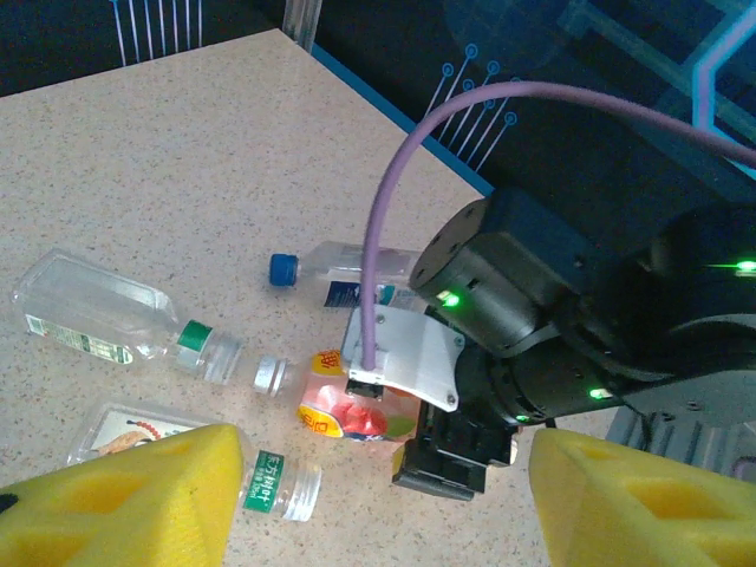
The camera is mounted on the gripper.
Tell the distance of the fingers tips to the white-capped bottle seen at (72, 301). 32.7 centimetres
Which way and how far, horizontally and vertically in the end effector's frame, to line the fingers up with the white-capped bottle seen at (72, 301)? left by 22.8 centimetres; down by 9.0 centimetres
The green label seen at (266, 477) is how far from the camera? 31.3 centimetres
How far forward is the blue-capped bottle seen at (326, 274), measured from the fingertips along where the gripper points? 31.2 centimetres
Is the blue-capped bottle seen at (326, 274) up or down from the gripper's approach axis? down
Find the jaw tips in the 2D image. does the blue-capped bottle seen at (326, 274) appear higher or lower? higher
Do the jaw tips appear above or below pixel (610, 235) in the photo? below
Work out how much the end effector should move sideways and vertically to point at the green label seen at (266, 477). left by 8.0 centimetres; down by 18.8 centimetres
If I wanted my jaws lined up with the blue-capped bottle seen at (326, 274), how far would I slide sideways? left by 5.4 centimetres
